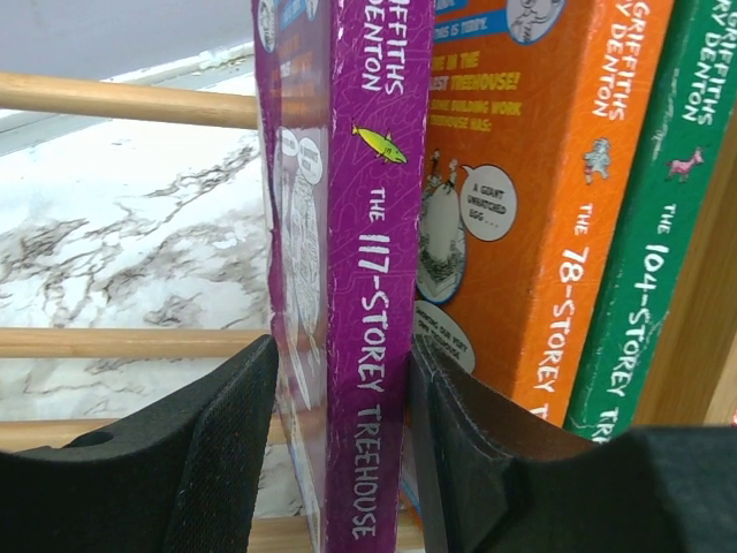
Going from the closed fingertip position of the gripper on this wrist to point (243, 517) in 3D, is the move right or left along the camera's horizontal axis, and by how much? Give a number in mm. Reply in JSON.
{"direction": "left", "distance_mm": 18}

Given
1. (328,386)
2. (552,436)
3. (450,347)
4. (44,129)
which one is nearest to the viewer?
(552,436)

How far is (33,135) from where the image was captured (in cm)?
33.9

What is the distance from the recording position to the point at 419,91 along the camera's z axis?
0.357ft

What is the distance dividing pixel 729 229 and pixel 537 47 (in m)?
0.082

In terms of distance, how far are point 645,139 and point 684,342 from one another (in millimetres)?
75

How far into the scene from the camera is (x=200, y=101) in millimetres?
225

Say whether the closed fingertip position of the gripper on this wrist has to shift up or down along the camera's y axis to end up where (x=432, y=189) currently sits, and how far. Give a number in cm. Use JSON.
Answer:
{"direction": "up", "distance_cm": 5.0}

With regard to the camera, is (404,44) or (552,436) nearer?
(552,436)

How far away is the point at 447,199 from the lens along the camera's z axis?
0.161 metres

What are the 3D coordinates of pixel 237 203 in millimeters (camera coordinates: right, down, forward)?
(-91, -51, 347)

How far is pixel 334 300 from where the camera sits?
0.119 meters

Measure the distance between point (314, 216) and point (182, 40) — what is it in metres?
0.338

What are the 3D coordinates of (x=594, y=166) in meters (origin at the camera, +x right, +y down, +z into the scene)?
(0.055, -0.027, 0.123)

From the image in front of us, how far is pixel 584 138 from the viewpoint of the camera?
119 mm

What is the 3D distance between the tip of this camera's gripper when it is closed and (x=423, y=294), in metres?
0.042

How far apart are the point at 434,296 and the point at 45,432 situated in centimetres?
19.2

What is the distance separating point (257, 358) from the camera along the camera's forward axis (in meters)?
0.121

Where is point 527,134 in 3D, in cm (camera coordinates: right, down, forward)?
(4.1, -3.6, 12.8)

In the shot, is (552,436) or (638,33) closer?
(552,436)

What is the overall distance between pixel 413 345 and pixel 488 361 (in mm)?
30

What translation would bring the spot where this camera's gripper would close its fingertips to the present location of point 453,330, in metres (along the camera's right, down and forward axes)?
(0.036, -0.003, 0.014)

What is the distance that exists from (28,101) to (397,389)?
20.0cm

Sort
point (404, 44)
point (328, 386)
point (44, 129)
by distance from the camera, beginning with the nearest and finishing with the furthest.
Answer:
1. point (404, 44)
2. point (328, 386)
3. point (44, 129)

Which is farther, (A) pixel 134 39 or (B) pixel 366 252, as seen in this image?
(A) pixel 134 39

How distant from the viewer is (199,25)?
0.389 meters

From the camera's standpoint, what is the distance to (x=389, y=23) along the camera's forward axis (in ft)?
0.339
